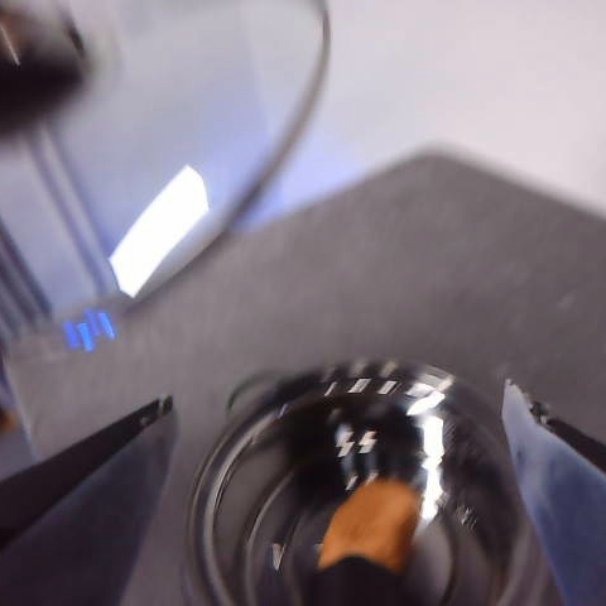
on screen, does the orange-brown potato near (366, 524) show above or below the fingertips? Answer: below
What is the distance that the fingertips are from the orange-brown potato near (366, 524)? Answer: 31.0 cm
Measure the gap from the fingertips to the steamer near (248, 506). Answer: 35.4 cm
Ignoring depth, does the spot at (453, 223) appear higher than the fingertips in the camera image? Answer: yes
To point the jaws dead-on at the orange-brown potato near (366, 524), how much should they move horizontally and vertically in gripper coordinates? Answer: right by 1.7 cm / down by 22.7 cm
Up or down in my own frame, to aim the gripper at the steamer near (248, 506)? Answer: down
